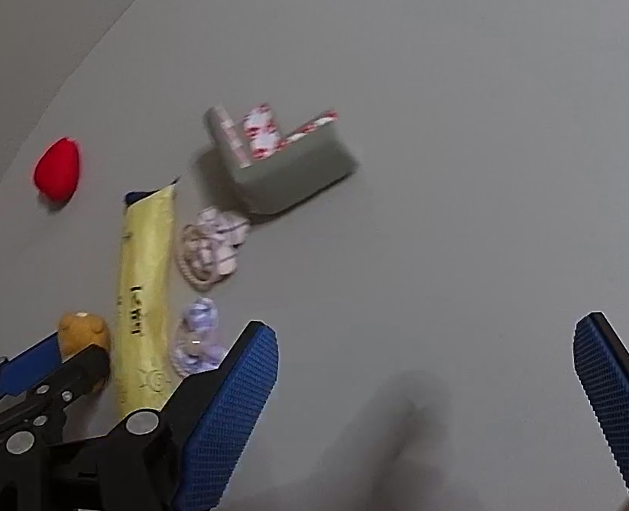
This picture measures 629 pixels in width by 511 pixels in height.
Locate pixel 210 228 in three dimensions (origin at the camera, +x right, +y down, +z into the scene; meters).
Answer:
(-0.053, -0.013, 0.233)

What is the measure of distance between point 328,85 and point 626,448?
223 millimetres

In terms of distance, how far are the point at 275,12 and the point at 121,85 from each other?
141 mm

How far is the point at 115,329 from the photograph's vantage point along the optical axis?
23.8 centimetres

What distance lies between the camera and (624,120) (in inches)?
6.71

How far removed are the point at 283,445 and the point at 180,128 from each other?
0.196 m

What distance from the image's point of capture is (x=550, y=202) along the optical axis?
178 mm

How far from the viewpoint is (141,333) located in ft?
0.724

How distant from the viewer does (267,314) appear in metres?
0.222

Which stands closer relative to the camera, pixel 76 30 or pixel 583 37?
pixel 583 37

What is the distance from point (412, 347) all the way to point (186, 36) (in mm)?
273

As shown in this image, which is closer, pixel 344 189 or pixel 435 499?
pixel 435 499

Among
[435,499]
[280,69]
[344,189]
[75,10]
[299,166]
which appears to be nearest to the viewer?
[435,499]

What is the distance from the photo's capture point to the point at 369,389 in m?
0.192

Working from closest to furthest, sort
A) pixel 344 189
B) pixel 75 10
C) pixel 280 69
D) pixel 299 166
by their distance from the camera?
pixel 299 166
pixel 344 189
pixel 280 69
pixel 75 10

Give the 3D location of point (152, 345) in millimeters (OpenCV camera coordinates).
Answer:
(-82, 45, 222)

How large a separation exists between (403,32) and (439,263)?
5.19 inches

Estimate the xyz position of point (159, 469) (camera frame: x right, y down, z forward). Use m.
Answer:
(-0.030, 0.039, 0.078)

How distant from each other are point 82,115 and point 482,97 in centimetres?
31.4

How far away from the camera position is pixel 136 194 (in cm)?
26.9

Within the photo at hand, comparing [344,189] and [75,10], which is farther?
[75,10]

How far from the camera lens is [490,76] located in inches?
8.07

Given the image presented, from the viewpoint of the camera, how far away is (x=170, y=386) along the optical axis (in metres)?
0.222
